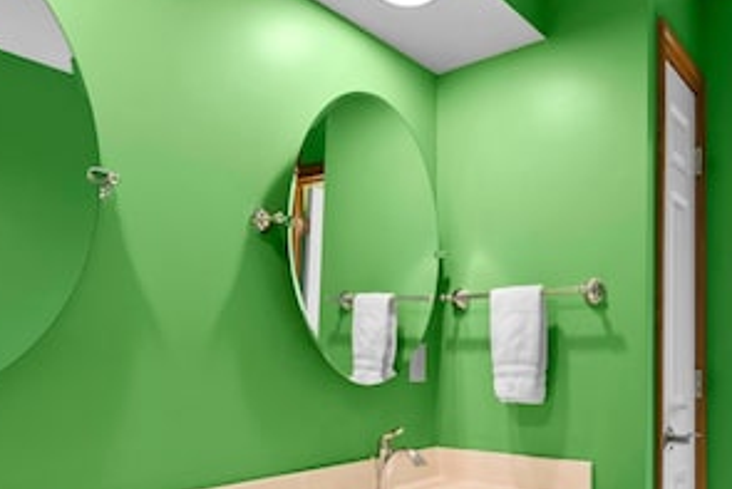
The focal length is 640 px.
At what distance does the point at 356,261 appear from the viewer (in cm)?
178

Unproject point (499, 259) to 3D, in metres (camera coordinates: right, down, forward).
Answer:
(0.42, 0.05, 1.94)

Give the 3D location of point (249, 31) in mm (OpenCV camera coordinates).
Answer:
(-256, -481, 1634)

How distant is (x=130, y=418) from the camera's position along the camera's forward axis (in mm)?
1266

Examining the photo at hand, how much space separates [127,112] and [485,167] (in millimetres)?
1060

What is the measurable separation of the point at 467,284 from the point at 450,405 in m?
0.39

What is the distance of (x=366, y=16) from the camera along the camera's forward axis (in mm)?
1884

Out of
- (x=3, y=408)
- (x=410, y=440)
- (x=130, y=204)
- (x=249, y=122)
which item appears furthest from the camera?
(x=410, y=440)

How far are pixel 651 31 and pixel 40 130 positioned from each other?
1.48 meters

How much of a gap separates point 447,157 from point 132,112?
104 centimetres

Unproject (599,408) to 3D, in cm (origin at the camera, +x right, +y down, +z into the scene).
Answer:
(65, 45, 166)

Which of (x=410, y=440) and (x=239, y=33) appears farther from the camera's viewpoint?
(x=410, y=440)

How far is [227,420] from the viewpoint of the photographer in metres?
1.42

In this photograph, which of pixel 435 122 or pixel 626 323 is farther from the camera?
pixel 435 122

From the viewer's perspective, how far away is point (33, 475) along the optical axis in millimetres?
1129

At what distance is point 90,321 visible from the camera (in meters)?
1.24

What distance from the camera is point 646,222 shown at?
64.9 inches

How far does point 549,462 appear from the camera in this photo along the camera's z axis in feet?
5.63

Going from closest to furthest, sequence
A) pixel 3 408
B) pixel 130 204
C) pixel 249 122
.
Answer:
pixel 3 408 → pixel 130 204 → pixel 249 122

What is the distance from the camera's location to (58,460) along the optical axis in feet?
3.81

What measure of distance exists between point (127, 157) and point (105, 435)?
1.77 ft

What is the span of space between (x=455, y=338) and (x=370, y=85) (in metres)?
0.80

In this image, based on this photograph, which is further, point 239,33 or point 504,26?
point 504,26
